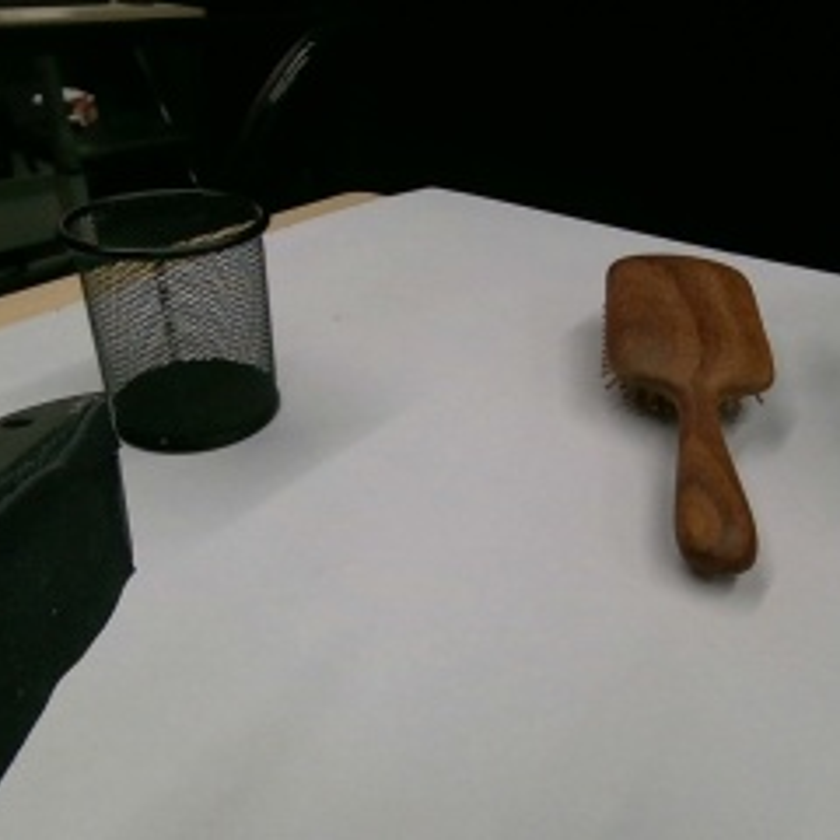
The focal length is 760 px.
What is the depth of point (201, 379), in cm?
33.8
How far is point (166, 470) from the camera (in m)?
0.342
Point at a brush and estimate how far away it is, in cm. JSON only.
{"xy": [691, 379], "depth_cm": 35.7}
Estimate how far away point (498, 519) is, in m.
0.320
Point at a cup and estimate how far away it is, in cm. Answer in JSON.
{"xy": [173, 320], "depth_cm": 31.9}
